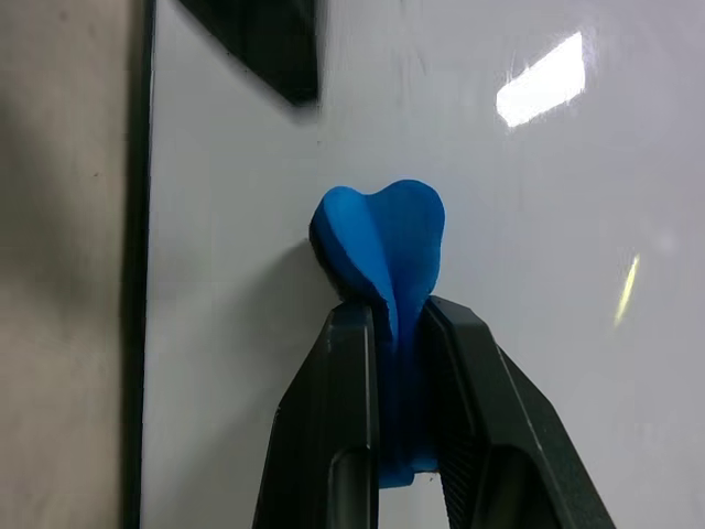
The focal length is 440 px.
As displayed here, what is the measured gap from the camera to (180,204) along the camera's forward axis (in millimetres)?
113

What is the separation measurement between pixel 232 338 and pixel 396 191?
0.179 ft

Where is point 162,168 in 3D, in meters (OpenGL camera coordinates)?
(-0.049, 0.025, -0.114)

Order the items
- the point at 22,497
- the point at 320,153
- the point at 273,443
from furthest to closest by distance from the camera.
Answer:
the point at 320,153 → the point at 22,497 → the point at 273,443

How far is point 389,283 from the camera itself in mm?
95

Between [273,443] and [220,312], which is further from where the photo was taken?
[220,312]

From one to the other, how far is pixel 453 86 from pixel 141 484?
0.14m

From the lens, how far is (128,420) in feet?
0.36

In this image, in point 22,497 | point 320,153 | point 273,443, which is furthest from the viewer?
point 320,153

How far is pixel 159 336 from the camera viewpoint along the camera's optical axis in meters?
0.11

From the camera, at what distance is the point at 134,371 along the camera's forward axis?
0.365 feet

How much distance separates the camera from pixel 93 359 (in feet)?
0.34

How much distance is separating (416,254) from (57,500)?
0.314 ft

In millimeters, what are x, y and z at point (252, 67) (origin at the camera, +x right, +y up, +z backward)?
(-17, 36, -80)

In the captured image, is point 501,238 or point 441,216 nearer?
point 441,216

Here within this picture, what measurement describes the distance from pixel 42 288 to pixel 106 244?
0.02 m

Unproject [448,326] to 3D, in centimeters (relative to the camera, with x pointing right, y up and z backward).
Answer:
(1.8, -1.1, -7.6)

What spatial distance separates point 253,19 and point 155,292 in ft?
0.23

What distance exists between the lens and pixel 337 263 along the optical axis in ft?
0.32

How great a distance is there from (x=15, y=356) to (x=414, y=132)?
0.12 metres

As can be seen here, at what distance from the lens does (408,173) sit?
0.424 ft

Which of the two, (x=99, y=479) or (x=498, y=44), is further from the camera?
(x=498, y=44)

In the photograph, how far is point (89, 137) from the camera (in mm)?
111
